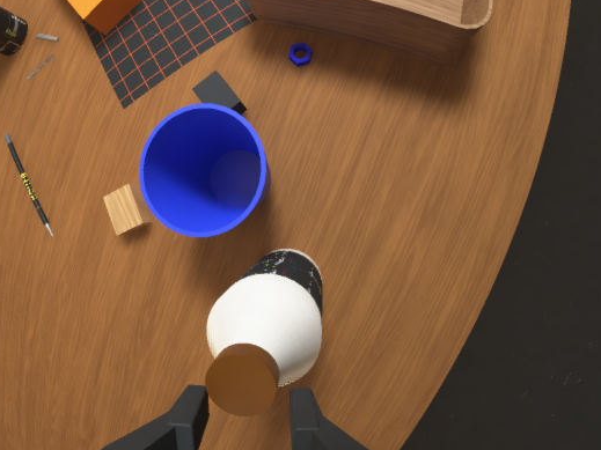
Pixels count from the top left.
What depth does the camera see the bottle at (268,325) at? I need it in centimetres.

16.9

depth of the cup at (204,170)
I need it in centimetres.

31.0

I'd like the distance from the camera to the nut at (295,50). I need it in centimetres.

31.1

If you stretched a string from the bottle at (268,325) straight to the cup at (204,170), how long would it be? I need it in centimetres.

18.3

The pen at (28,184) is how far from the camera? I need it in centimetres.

33.7

